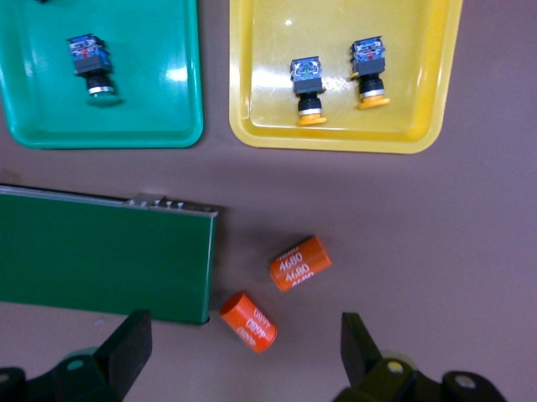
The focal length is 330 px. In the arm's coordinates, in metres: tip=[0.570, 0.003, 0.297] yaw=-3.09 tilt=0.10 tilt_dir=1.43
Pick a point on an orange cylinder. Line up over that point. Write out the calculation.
Orange cylinder: pixel (239, 311)
Spot straight below the gripper: (265, 199)
Error right in the picture ~ -0.037 m
Error up in the picture ~ -0.158 m
Picture right, in the arm's axes = (cos(yaw), sin(yaw)) = (cos(-3.09), sin(-3.09)) = (-0.999, -0.052)
Picture up, in the arm's axes = (-sin(yaw), cos(yaw)) = (0.052, -0.999)
Move = error right * picture right + error up * picture up = -0.037 * (-0.999, -0.052) + (-0.158) * (0.052, -0.999) = (0.029, 0.160) m
Target = tip + move = (0.570, 0.003) + (0.029, 0.160) = (0.599, 0.163) m
Length of the move = sqrt(0.029**2 + 0.160**2) = 0.163 m
Lined up before the move (within 0.02 m)? 0.163 >= 0.02, so no
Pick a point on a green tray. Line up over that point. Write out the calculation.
Green tray: pixel (149, 38)
Spot straight below the gripper: (265, 199)
Error right in the picture ~ -0.143 m
Error up in the picture ~ 0.211 m
Picture right, in the arm's axes = (cos(yaw), sin(yaw)) = (cos(-3.09), sin(-3.09)) = (-0.999, -0.052)
Picture up, in the arm's axes = (-sin(yaw), cos(yaw)) = (0.052, -0.999)
Move = error right * picture right + error up * picture up = -0.143 * (-0.999, -0.052) + 0.211 * (0.052, -0.999) = (0.154, -0.203) m
Target = tip + move = (0.570, 0.003) + (0.154, -0.203) = (0.724, -0.200) m
Length of the move = sqrt(0.154**2 + (-0.203)**2) = 0.255 m
Lined up before the move (within 0.02 m)? 0.255 >= 0.02, so no
